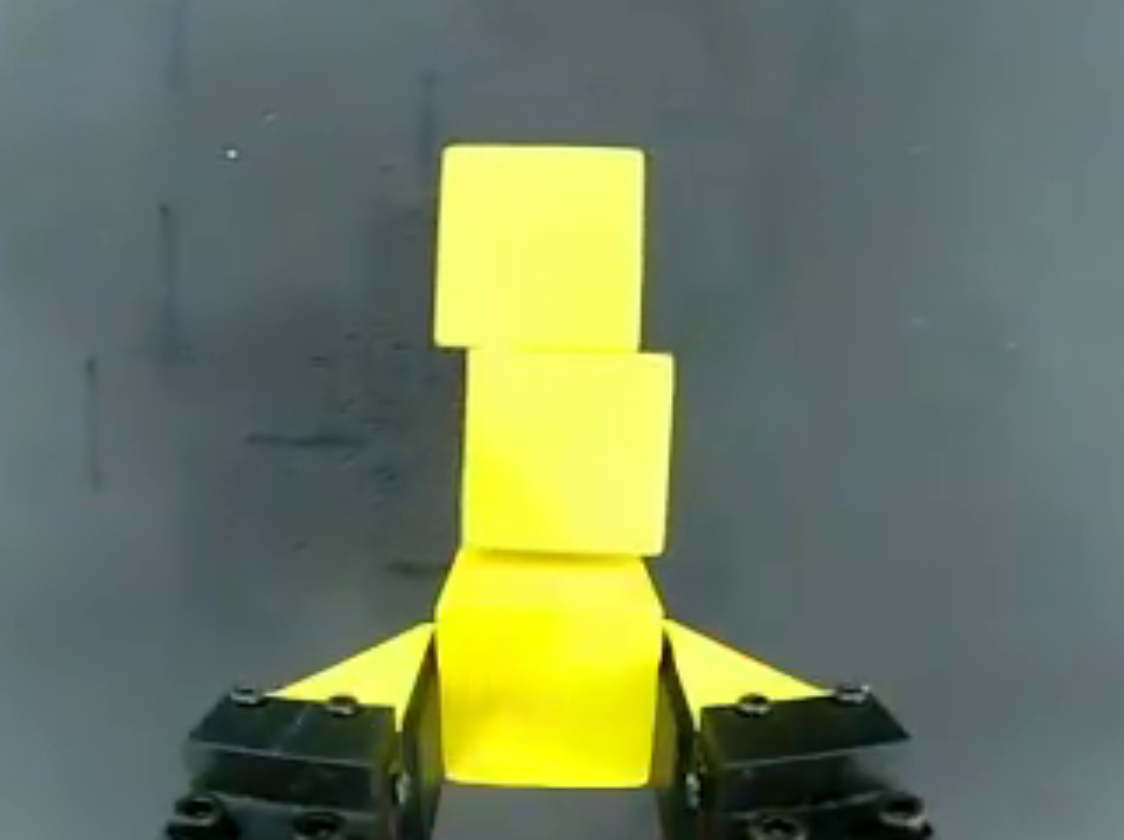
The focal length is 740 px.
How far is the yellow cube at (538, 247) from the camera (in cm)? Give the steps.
True size ~ 3.0 cm
Endpoints: (440, 246), (643, 250)
Size in pixels = sqrt((643 - 440)**2 + (250 - 246)**2) = 203 px
Depth = focal length * true size / size in pixels = 740 * 3.0 / 203 = 10.9 cm
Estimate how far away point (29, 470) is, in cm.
20.8
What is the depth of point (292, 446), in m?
0.202
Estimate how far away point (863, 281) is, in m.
0.193
